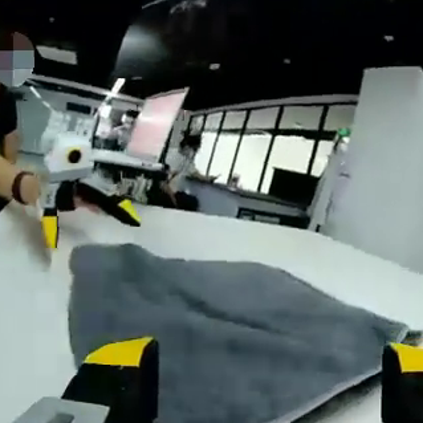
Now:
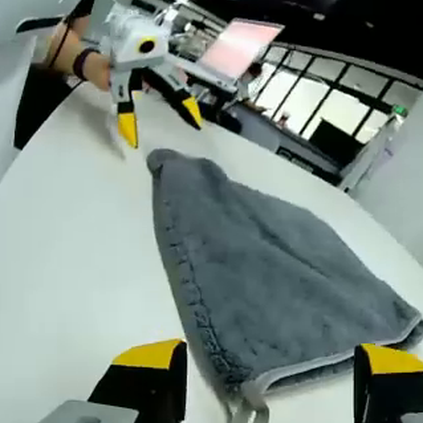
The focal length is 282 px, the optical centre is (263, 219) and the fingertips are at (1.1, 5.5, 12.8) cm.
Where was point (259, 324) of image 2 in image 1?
[183, 408]
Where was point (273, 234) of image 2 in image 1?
[201, 300]
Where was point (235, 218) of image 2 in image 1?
[152, 296]
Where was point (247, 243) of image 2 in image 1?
[168, 321]
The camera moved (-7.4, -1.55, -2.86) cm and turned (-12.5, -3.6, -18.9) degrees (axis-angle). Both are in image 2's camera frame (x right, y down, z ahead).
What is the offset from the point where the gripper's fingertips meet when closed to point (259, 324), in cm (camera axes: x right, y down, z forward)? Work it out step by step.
In image 1: (183, 408)
Lens distortion: too large to triangulate
Depth ≈ 19.6 cm
Right of the camera ≈ -0.3 cm
Down from the camera ≈ 7.6 cm
Offset = (right, down, depth) − fingertips = (-0.3, 7.6, 19.6) − (1.1, 5.5, 12.8) = (-1.4, 2.1, 6.8) cm
If I closed now, would that point be between the fingertips? no
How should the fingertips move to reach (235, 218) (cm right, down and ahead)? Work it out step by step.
In image 1: (152, 296)
Lens distortion: too large to triangulate
Depth ≈ 31.0 cm
Right of the camera = (x − centre x) × depth / focal length = (235 − 263) × 31.0 / 282 = -3.1 cm
Down from the camera = (y − centre y) × depth / focal length = (218 − 219) × 31.0 / 282 = -0.1 cm
Offset = (right, down, depth) − fingertips = (-3.1, -0.1, 31.0) − (1.1, 5.5, 12.8) = (-4.2, -5.6, 18.2) cm
If I closed now, would that point be between the fingertips? no
